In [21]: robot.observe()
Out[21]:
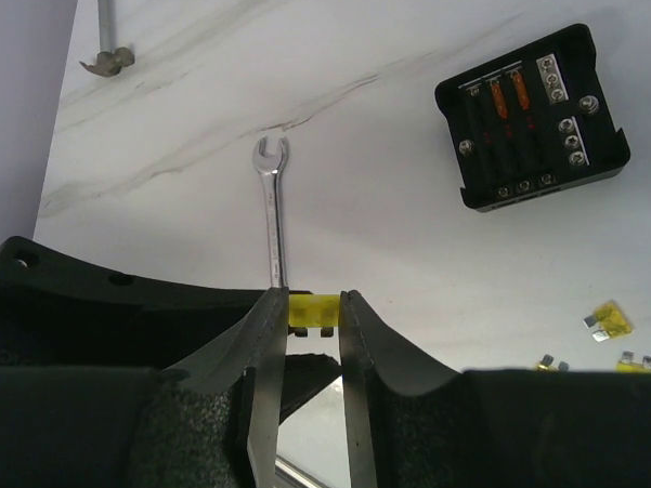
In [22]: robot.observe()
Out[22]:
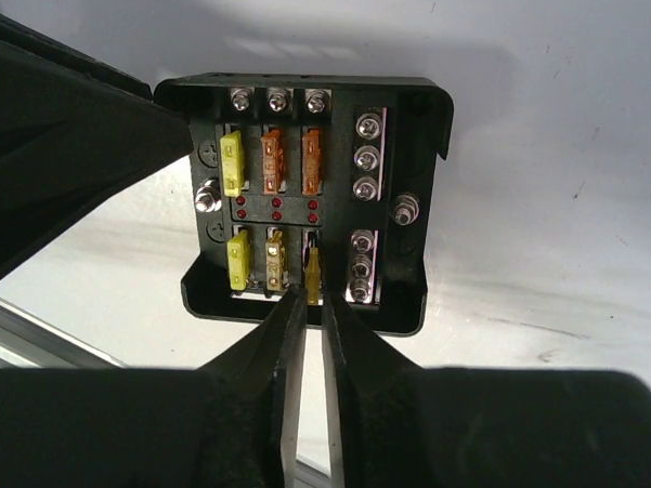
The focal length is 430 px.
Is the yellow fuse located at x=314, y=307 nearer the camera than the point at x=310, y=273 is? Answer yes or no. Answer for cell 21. Yes
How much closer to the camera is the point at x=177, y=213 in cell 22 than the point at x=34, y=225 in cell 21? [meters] 0.440 m
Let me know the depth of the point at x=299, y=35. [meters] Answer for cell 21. 0.364 m
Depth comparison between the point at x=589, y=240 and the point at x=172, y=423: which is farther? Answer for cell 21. The point at x=589, y=240
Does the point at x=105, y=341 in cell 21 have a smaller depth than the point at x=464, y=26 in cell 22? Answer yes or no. No
